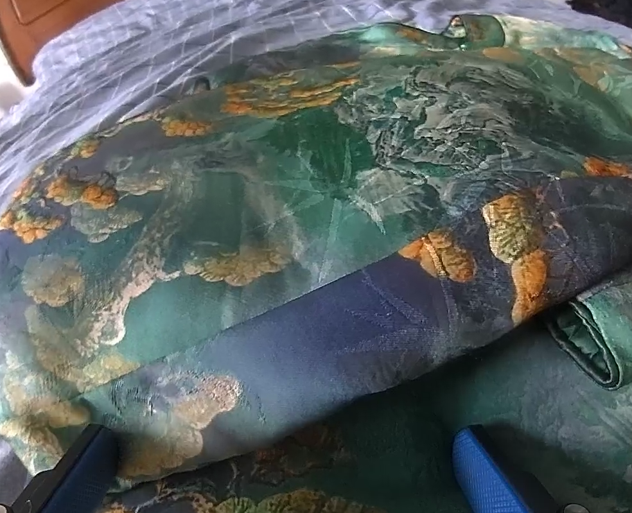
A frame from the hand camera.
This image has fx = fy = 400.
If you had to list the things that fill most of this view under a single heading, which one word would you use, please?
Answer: Textiles
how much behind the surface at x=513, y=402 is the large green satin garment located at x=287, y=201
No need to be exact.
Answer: Something like 27 mm.
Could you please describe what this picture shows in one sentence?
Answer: A shiny green and dark blue garment with an orange and gold tree pattern lies loosely folded on a pale checked cloth, with two blue gripper fingertips at the bottom edge.
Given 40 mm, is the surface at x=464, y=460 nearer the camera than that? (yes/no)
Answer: No.
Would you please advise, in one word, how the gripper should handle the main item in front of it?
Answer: Gently
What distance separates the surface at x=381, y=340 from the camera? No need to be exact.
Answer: Looks like 94 mm.
